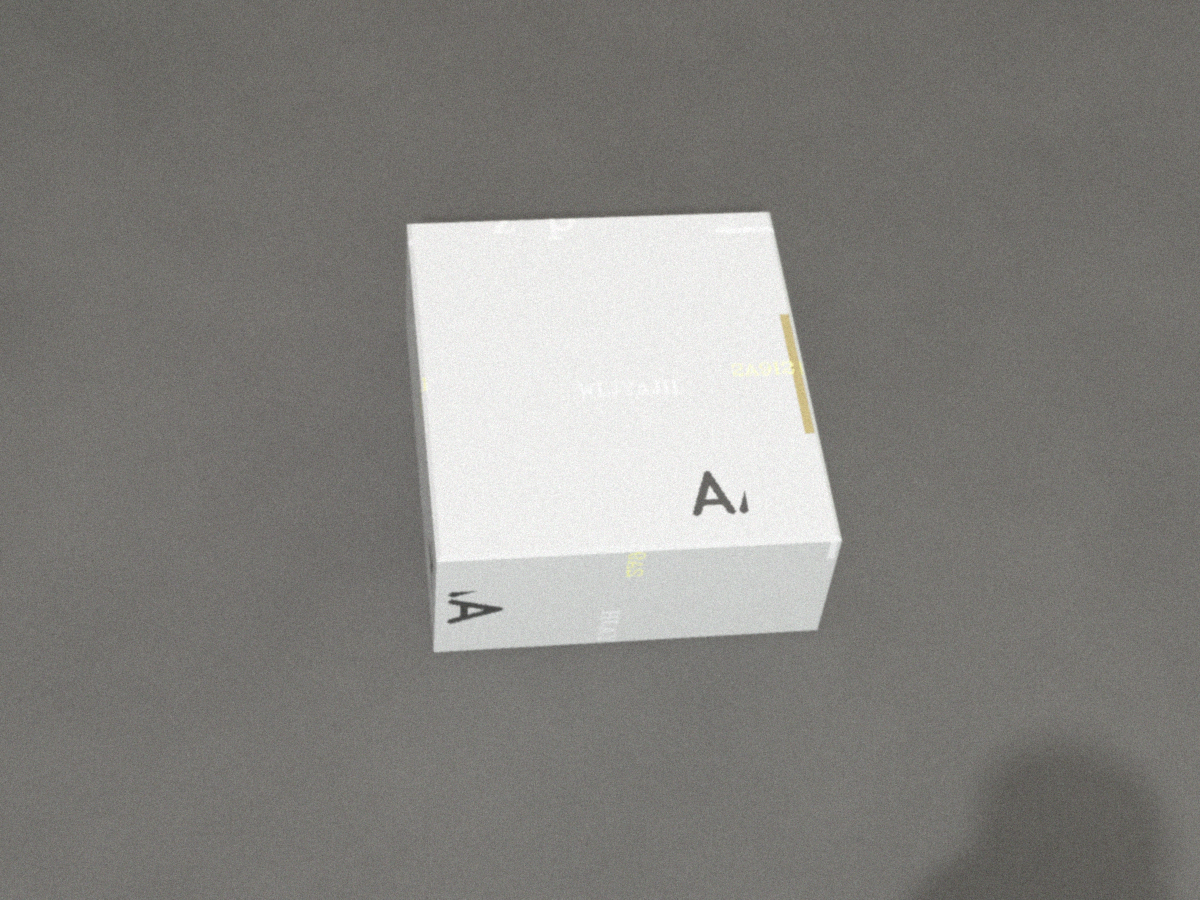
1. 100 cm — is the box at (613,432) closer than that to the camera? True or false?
True
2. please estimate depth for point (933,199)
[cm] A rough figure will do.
48 cm
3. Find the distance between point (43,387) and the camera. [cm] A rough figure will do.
43 cm
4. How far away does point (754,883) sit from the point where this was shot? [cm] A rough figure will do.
38 cm
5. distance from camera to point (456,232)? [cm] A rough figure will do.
42 cm
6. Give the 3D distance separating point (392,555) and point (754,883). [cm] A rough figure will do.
9 cm
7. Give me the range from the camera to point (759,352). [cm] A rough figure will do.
41 cm
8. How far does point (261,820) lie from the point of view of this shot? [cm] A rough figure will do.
38 cm
